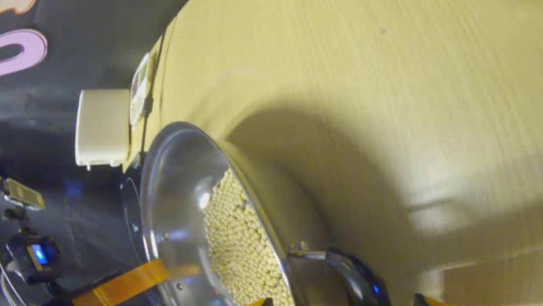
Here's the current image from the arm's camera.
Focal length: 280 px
farther from viewpoint the spot at (269, 67) vs the spot at (106, 143)	the spot at (106, 143)
further back: the spot at (386, 116) or the spot at (219, 16)	the spot at (219, 16)
depth to the spot at (177, 303)	0.293 m
the spot at (478, 9) camera depth	0.111 m
the spot at (166, 291) observed depth	0.297 m
the spot at (386, 116)–the spot at (166, 291) distance	0.333 m
distance between the spot at (106, 143) and the spot at (269, 67)	0.619 m
